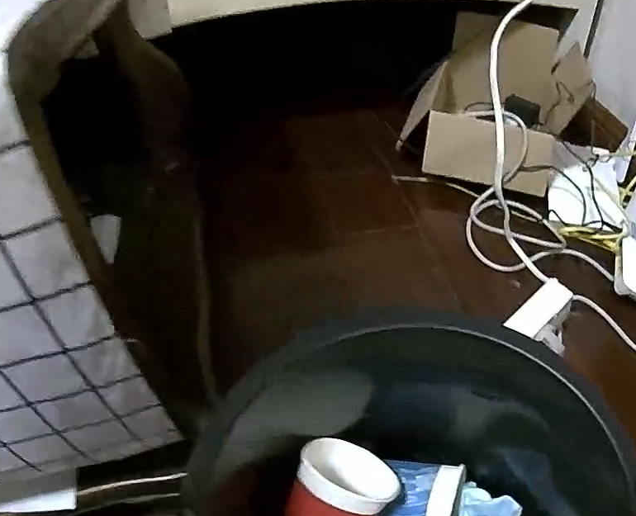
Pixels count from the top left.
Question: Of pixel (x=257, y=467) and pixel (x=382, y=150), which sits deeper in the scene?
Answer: pixel (x=382, y=150)

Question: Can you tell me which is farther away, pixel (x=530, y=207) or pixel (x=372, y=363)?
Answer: pixel (x=530, y=207)

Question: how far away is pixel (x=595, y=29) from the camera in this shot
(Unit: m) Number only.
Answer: 0.820

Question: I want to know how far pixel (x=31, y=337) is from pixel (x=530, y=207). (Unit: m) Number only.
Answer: 0.696

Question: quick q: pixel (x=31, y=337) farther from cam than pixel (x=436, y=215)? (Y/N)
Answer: N

